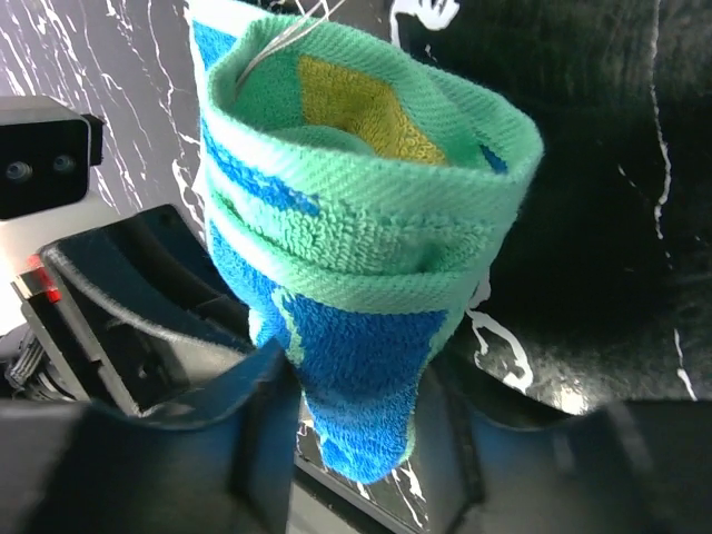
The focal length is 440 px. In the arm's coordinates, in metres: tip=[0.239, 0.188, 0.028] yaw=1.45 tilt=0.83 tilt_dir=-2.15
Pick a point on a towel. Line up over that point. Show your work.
Towel: pixel (367, 175)
Spot straight below the gripper: (392, 304)
Gap right in the image ≈ 0.041 m (measured parallel to the ground, though from here the point appears left of the landing spot)
Gap up in the image ≈ 0.072 m
Image right, in the arm's axes = (cos(yaw), sin(yaw)) = (cos(1.45), sin(1.45)) = (0.121, 0.993)
Image up, in the arm's axes = (-sin(yaw), cos(yaw)) = (-0.993, 0.121)
Move = gap right × image right + gap up × image up = 0.041 × (0.121, 0.993) + 0.072 × (-0.993, 0.121) = (-0.067, 0.049) m
Goal = tip + move = (0.239, 0.188) + (-0.067, 0.049) = (0.172, 0.237) m
Distance to move = √((-0.067)² + 0.049²) = 0.083 m
Lined up already (within 0.02 m)? 0.083 ≥ 0.02, so no
